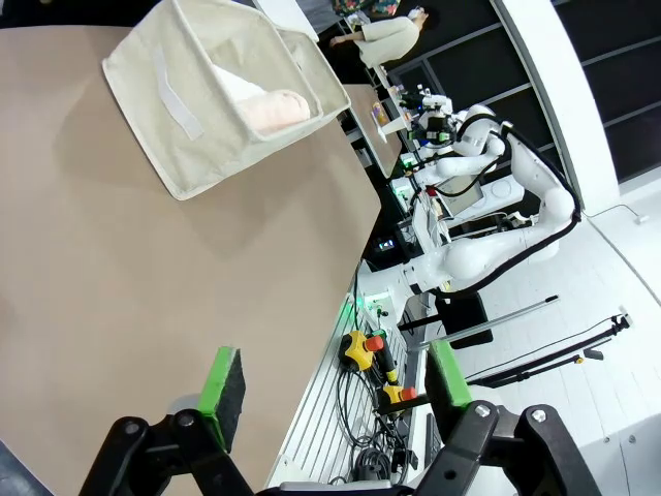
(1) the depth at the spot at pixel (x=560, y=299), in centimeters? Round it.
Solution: 294cm, roughly.
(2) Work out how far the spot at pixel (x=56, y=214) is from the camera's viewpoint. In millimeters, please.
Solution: Close to 272mm.
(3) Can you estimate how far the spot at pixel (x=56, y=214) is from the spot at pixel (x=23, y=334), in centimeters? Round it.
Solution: About 11cm.
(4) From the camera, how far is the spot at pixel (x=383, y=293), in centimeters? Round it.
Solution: Depth: 113cm.
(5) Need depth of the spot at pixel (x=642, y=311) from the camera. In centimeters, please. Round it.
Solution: 218cm from the camera.
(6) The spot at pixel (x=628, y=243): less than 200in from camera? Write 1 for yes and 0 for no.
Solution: 1
